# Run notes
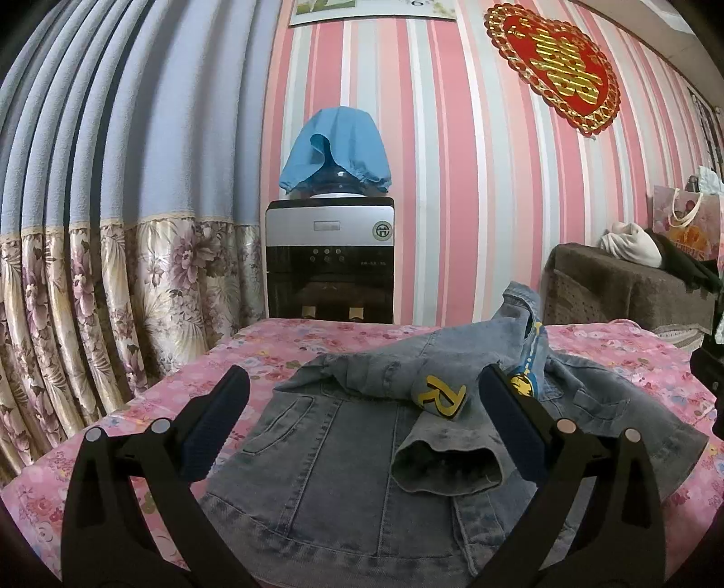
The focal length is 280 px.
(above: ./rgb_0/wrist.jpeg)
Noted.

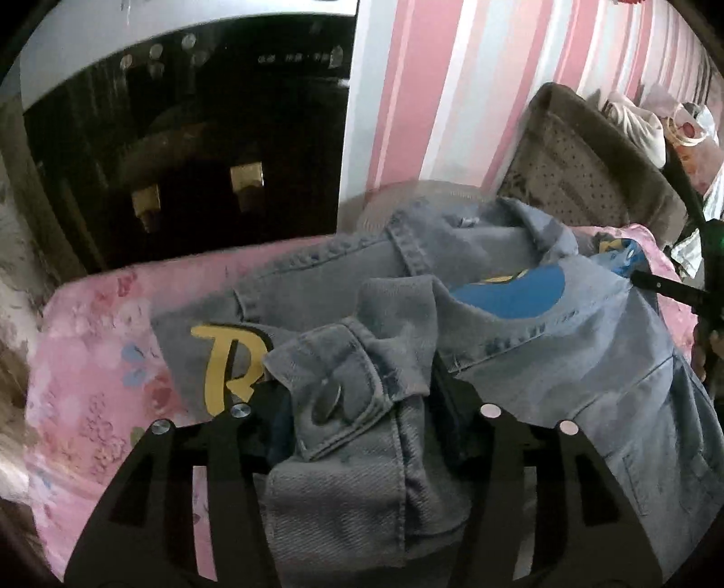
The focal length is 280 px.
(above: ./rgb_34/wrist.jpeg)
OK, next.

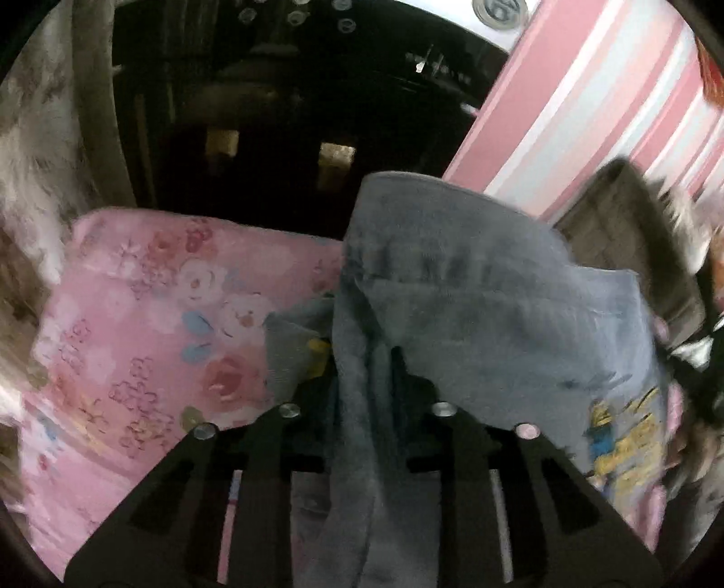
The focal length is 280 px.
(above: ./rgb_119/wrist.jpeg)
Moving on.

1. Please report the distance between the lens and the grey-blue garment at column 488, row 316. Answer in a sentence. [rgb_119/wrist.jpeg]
The grey-blue garment at column 488, row 316 is at a depth of 14.6 cm.
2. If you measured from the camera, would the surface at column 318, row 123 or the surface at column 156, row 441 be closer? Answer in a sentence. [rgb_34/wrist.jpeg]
Of the surface at column 156, row 441 and the surface at column 318, row 123, the one nearer the lens is the surface at column 156, row 441.
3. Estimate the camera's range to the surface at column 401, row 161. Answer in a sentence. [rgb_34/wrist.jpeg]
The camera sees the surface at column 401, row 161 at a depth of 66.6 cm.
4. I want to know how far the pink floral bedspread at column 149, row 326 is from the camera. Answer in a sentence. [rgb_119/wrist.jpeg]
Relative to the camera, the pink floral bedspread at column 149, row 326 sits at a depth of 12.7 cm.
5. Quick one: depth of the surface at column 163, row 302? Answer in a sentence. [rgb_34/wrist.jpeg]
The surface at column 163, row 302 has a depth from the camera of 15.6 cm.
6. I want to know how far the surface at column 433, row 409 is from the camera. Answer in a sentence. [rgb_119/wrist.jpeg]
The distance between the lens and the surface at column 433, row 409 is 7.9 cm.
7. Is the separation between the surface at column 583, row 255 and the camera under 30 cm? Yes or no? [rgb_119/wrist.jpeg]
No.
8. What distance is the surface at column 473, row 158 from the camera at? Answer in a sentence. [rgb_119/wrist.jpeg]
The surface at column 473, row 158 lies at roughly 59.0 cm from the camera.
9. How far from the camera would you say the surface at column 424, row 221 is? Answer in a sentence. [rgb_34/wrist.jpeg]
The surface at column 424, row 221 appears at a camera distance of 21.5 cm.
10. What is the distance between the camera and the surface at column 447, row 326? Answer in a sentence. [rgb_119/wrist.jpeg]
The surface at column 447, row 326 appears at a camera distance of 14.2 cm.
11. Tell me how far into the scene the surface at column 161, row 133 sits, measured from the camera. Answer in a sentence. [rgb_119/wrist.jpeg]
The surface at column 161, row 133 is at a depth of 20.1 cm.
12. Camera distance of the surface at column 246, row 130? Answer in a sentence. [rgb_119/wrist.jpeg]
The camera depth at the surface at column 246, row 130 is 25.3 cm.
